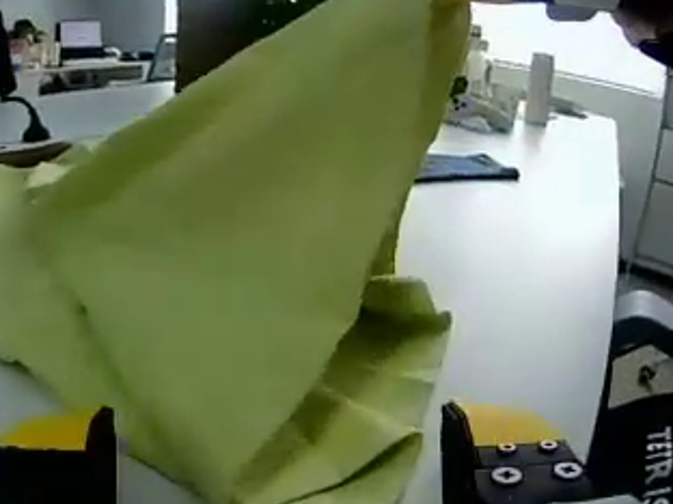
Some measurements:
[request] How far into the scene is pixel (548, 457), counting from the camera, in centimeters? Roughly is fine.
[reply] 9 cm
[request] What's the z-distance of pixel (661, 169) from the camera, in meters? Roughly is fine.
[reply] 1.67 m
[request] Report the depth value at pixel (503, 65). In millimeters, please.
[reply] 2144 mm
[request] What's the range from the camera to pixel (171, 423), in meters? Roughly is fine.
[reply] 0.12 m
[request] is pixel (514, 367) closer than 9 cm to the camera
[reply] No
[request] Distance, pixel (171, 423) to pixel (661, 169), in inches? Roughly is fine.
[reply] 88 in
